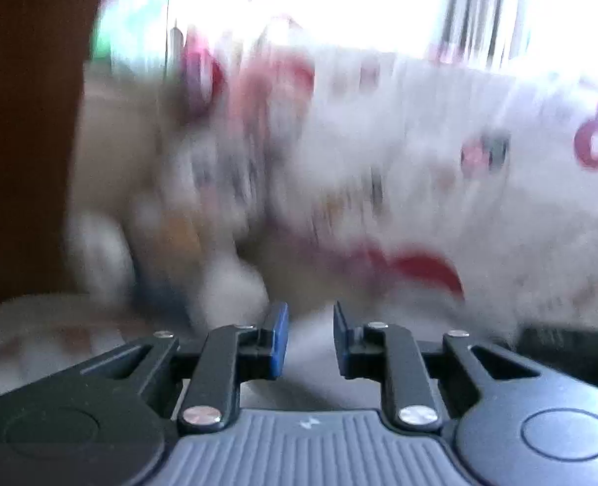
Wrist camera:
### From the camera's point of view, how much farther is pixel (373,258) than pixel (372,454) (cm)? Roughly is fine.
46 cm

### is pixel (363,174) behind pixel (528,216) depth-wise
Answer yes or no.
yes

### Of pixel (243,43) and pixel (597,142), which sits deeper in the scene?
pixel (243,43)

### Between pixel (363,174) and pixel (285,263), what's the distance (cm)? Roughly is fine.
18 cm

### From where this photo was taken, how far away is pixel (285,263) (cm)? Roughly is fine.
57 cm

